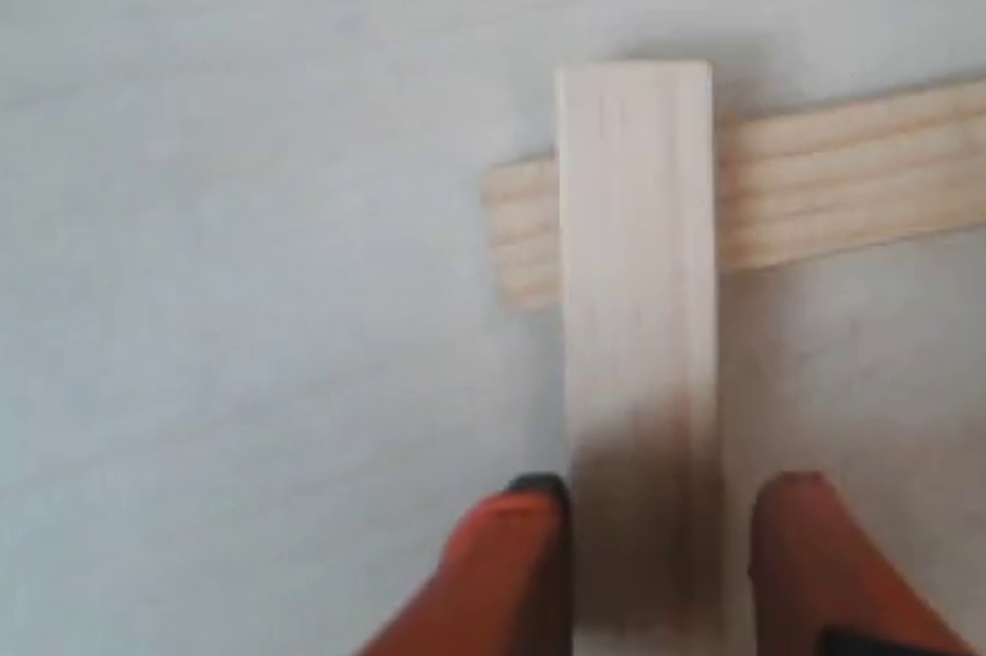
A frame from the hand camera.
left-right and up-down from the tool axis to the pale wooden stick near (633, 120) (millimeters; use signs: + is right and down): -4, -43
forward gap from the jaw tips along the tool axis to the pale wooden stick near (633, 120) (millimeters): 16
